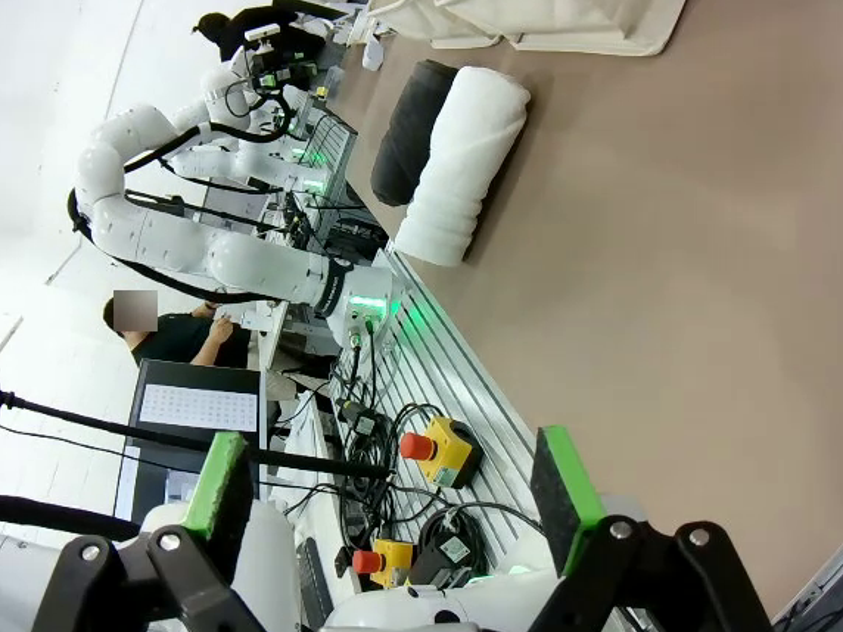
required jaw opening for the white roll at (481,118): 7 cm.
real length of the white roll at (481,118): 22 cm.
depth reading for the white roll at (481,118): 52 cm.
